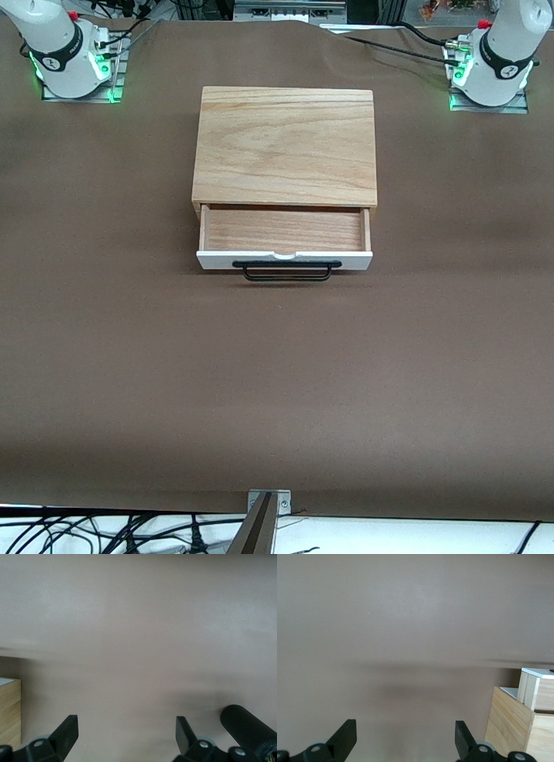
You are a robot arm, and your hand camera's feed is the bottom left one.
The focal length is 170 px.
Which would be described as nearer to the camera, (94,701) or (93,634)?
(93,634)

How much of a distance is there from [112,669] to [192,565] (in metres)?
0.406

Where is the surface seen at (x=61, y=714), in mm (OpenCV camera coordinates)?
(-276, 199, 589)

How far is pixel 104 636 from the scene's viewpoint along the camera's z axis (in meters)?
0.541

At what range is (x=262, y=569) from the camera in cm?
49.8

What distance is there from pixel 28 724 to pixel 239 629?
793 millimetres

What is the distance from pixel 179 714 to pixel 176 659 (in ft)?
0.644

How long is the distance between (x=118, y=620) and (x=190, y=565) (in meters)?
0.274

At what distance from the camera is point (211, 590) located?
51.1cm

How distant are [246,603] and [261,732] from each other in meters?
0.370

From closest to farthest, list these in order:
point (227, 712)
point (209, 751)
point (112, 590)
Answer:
point (209, 751), point (112, 590), point (227, 712)

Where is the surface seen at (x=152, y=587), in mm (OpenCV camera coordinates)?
(38, -217, 513)

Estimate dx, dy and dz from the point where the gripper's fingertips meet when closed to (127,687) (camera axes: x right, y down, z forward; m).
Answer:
(-0.032, 0.038, 0.404)

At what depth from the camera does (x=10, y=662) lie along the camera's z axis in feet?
1.837

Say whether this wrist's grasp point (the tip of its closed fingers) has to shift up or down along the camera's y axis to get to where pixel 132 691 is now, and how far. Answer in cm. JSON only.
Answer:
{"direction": "down", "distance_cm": 5.3}

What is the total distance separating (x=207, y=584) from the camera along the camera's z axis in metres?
0.509

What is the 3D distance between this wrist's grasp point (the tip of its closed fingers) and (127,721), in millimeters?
455

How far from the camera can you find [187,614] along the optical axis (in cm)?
52.4

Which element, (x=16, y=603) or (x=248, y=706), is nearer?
(x=16, y=603)

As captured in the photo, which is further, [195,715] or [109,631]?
[195,715]

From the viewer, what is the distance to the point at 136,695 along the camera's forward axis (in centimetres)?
57.2

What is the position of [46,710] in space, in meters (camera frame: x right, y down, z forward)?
(-0.329, 0.182, 0.587)

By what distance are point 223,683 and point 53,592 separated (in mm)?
622

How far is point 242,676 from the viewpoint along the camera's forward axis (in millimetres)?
555

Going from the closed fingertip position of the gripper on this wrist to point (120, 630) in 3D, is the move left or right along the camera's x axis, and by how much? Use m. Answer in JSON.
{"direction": "left", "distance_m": 0.049}

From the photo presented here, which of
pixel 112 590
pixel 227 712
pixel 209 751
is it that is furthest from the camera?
pixel 227 712

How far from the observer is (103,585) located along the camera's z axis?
0.514m
